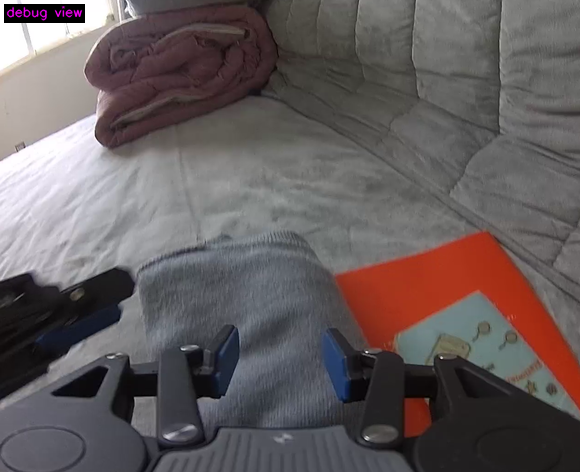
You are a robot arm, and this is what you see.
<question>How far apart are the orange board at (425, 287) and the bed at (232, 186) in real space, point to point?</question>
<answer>~11.9 in</answer>
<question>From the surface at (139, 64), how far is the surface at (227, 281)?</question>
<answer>~30.0 in</answer>
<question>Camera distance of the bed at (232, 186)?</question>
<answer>~18.7 in</answer>
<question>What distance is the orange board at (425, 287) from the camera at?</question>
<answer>~10.7 in</answer>
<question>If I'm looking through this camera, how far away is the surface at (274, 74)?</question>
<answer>~33.6 in</answer>
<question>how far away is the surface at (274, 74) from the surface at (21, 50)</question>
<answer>~91.6 in</answer>
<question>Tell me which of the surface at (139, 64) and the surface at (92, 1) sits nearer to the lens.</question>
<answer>the surface at (139, 64)</answer>
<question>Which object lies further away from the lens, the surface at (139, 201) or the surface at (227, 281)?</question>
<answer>the surface at (139, 201)</answer>
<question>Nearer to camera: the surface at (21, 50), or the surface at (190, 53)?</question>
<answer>the surface at (190, 53)</answer>
